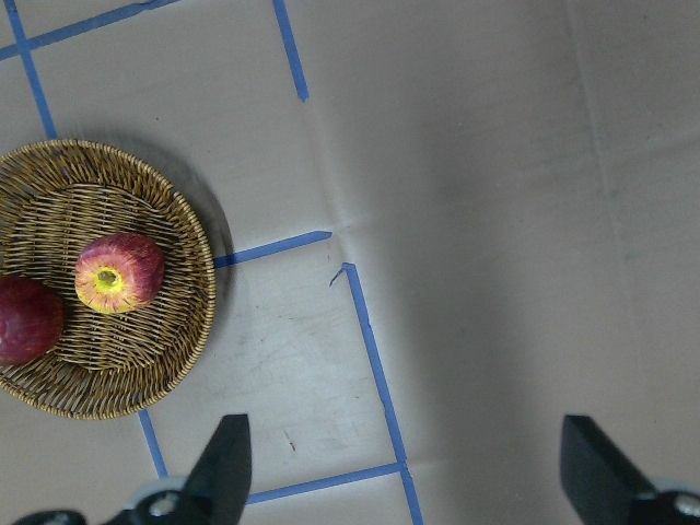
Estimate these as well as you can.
I want to know how far pixel <83, 442> is from the camera.
A: 50.4 cm B: 27.9 cm
Answer: A
I want to know how far pixel <405, 15> is from the camera.
A: 95.5 cm B: 20.4 cm C: 44.1 cm
Answer: C
I want to know how far pixel <646, 382> is from the camera.
A: 92.9 cm B: 46.5 cm
Answer: B
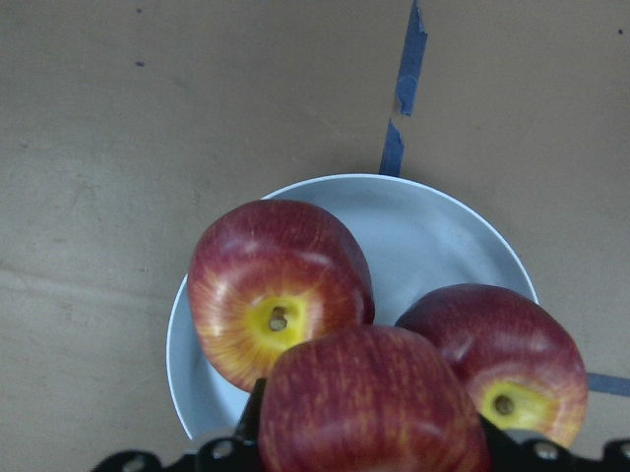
I want to know how far pixel <120, 449> is from the camera.
A: 2.7 cm B: 5.6 cm C: 25.4 cm D: 12.0 cm
Answer: C
I want to know how far pixel <48, 232> is from the camera.
A: 100.2 cm B: 23.3 cm C: 48.3 cm D: 207.9 cm
Answer: B
I want to know how far pixel <90, 106> is from the camera.
A: 97.0 cm B: 46.4 cm C: 22.1 cm D: 203.1 cm
Answer: C
